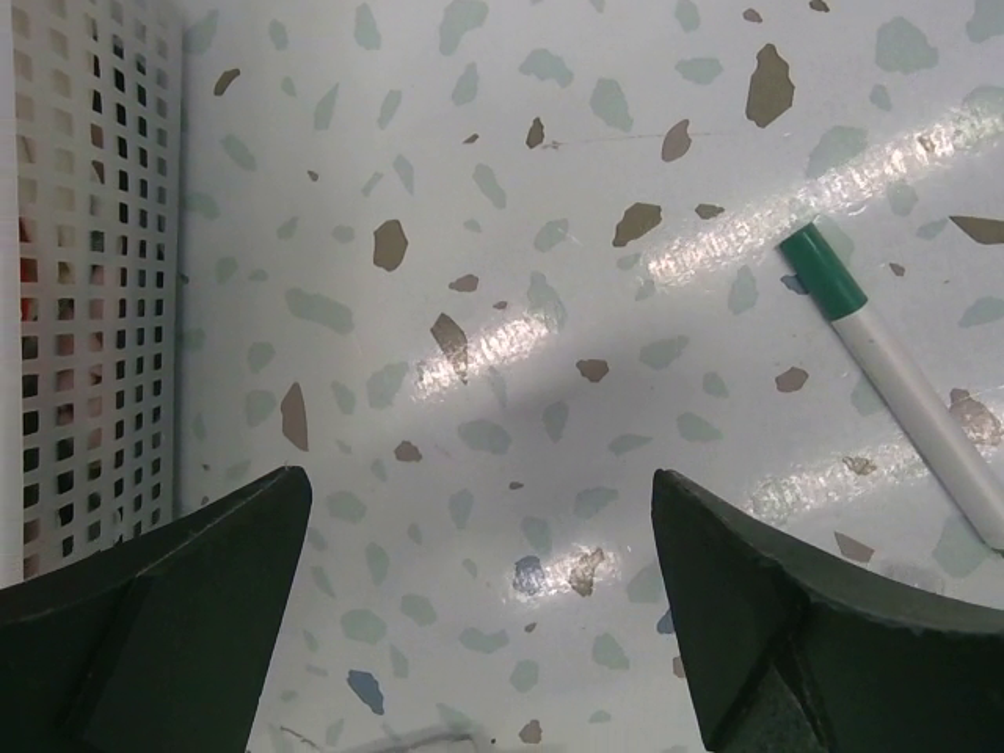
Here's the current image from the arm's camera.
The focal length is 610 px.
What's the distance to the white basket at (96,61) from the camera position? The camera is 18.4 cm from the white basket at (96,61).
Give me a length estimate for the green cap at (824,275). Roughly 3.0 cm.
